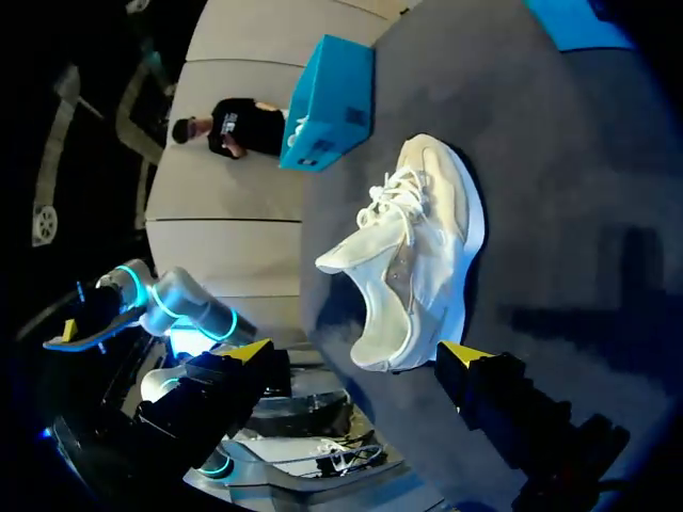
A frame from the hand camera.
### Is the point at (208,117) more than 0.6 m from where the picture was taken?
yes

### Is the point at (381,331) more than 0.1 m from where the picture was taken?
yes

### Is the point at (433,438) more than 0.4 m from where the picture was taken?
no

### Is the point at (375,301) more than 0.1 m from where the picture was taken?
yes

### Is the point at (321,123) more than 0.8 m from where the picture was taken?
no

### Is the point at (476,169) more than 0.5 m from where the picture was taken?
no

